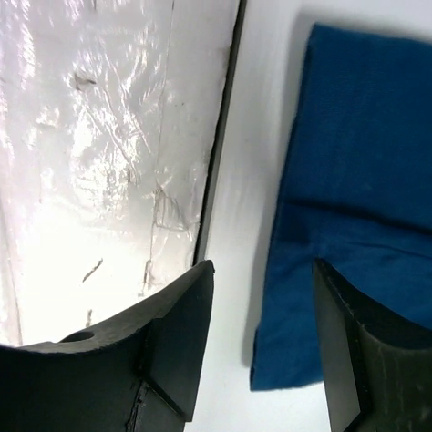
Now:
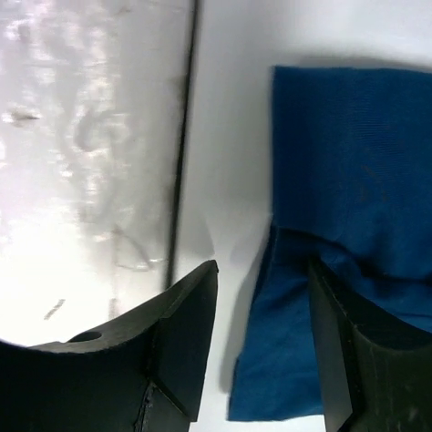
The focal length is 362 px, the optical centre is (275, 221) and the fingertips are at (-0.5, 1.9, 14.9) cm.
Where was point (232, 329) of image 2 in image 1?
[254, 296]
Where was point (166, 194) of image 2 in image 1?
[206, 157]
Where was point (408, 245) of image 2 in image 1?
[418, 205]
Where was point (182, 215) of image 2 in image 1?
[218, 178]
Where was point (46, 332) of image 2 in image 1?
[80, 295]
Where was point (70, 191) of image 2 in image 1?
[119, 153]
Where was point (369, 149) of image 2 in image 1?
[387, 112]
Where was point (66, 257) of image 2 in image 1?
[109, 217]
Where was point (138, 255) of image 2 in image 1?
[176, 216]
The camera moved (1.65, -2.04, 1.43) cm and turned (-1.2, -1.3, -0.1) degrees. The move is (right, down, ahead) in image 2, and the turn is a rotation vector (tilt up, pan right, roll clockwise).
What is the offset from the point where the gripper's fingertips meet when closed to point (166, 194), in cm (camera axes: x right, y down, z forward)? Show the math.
Same point in image 1: (206, 157)
Lens distortion: small
Without the rotation = (206, 157) rotated by (1.2, 1.3, 0.1) degrees = (214, 149)
Shift in x = 214 − 166 = 48 px
Pixels from centre = 214 − 275 = -61 px
Depth = (focal length × move right − pixels from centre × move ahead) ÷ shift = (362 × 1.65 − (-61) × 1.43) ÷ 48 = (597.3 − (-87.23)) ÷ 48 = 684.53 ÷ 48 = 14.3 cm
Right of the camera = (x − centre x) × depth ÷ focal length = (166 − 275) × 14.3 ÷ 362 = -4.3 cm
Down from the camera = (y − centre y) × depth ÷ focal length = (194 − 221) × 14.3 ÷ 362 = -1.1 cm
Offset = (right, down, depth) − fingertips = (-4.3, -1.1, 14.3) − (-0.5, 1.9, 14.9) = (-3.8, -3.0, -0.6) cm
If I closed now, would that point be between the fingertips? no
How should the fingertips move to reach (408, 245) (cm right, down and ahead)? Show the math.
Same point in image 1: (418, 205)
Lens distortion: small
Without the rotation = (418, 205) rotated by (1.2, 1.3, 0.1) degrees = (428, 197)
Shift in y = 197 − 245 = -48 px
Pixels from centre = 197 − 221 = -24 px
Depth = (focal length × move down − pixels from centre × move ahead) ÷ shift = (362 × (-2.04) − (-24) × 1.43) ÷ (-48) = (-738.48 − (-34.32)) ÷ (-48) = -704.16 ÷ (-48) = 14.7 cm
Right of the camera = (x − centre x) × depth ÷ focal length = (408 − 275) × 14.7 ÷ 362 = 5.4 cm
Down from the camera = (y − centre y) × depth ÷ focal length = (245 − 221) × 14.7 ÷ 362 = 1.0 cm
Offset = (right, down, depth) − fingertips = (5.4, 1.0, 14.7) − (-0.5, 1.9, 14.9) = (5.9, -0.9, -0.2) cm
If I closed now, would that point be between the fingertips? no
